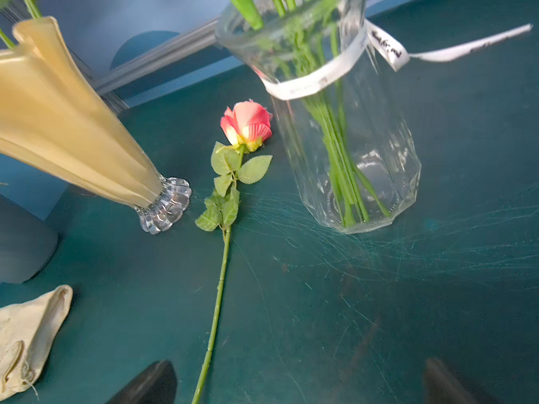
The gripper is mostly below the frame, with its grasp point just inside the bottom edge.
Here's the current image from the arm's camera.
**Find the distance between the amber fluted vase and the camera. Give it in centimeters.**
24.6 centimetres

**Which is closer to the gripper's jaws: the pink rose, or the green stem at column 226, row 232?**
The green stem

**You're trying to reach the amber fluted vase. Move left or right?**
Left

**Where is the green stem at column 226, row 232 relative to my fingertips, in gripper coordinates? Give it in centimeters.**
Left: 8.6 centimetres / down: 6.4 centimetres / forward: 23.0 centimetres

